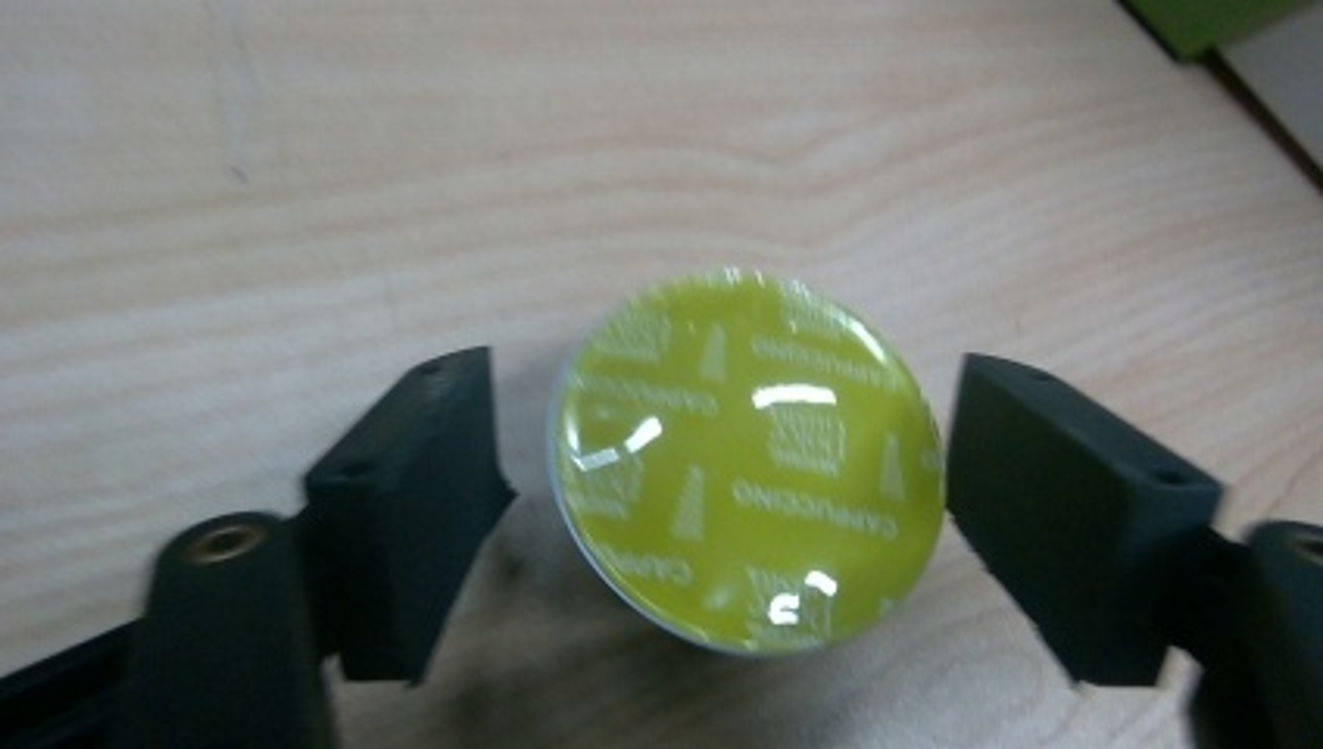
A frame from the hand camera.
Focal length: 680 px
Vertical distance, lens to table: 11.7 cm
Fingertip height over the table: 1.6 cm
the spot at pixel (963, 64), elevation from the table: 0.0 cm
